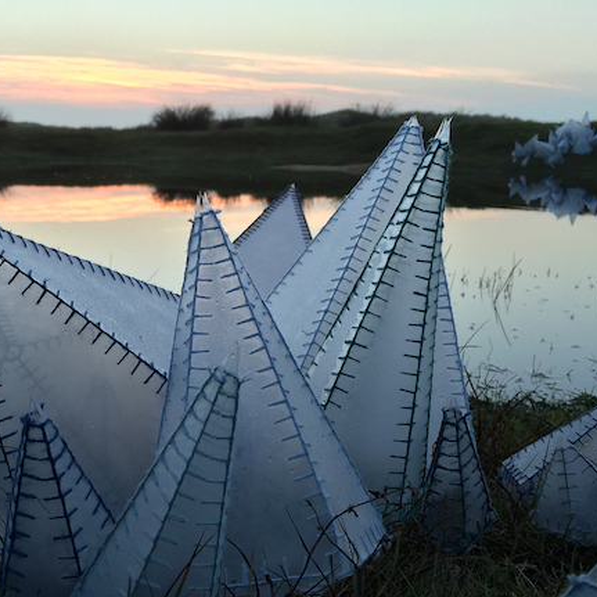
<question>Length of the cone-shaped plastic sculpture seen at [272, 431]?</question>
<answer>~1.4 feet</answer>
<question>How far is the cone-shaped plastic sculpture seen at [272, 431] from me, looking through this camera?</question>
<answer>~4.1 feet</answer>
